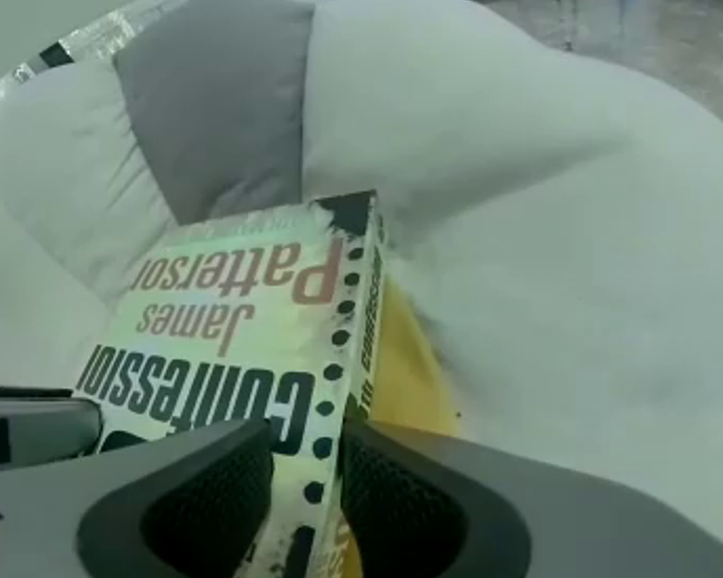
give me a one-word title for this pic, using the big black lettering confession
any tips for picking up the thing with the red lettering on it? grip it gently, don't bend the cover
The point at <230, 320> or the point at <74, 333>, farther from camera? the point at <74, 333>
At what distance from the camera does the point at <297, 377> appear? 11.3 cm
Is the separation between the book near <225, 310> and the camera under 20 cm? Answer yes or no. yes
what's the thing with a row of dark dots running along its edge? it's a book with a pale cover.
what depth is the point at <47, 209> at 22.8 cm
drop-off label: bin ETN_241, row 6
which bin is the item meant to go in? it should go in bin ETN_241.
